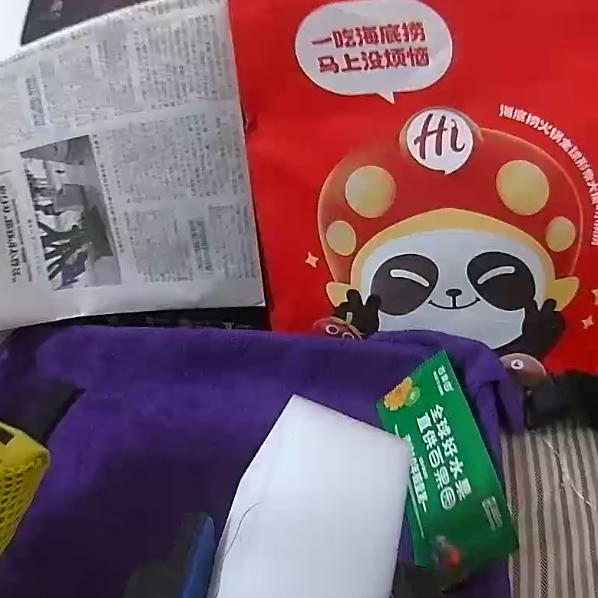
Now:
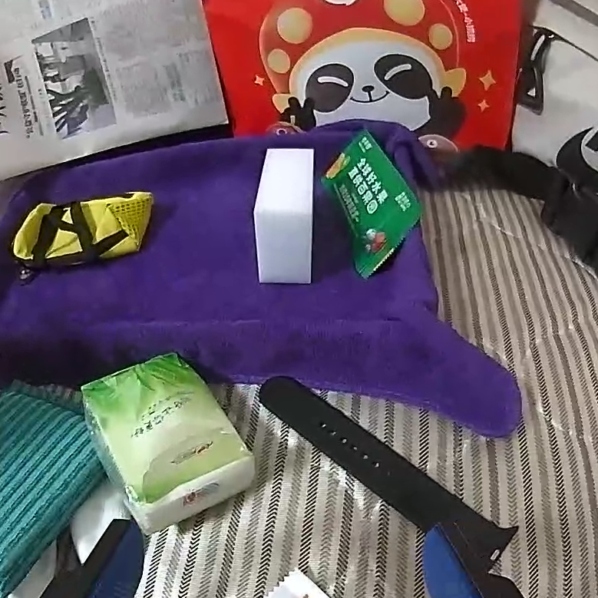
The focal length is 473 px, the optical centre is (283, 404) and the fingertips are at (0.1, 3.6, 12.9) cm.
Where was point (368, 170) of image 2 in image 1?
[442, 420]
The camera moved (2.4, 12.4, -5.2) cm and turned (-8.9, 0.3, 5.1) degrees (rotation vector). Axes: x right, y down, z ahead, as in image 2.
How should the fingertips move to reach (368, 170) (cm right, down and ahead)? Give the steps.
In image 1: (442, 420)
Lens distortion: too large to triangulate
Depth by eye ~ 28.0 cm
Right of the camera ~ 5.6 cm
Down from the camera ~ -15.4 cm
Offset = (right, down, depth) - fingertips = (5.6, -15.4, 28.0) - (0.1, 3.6, 12.9) = (5.5, -19.0, 15.1) cm
Between the fingers? no
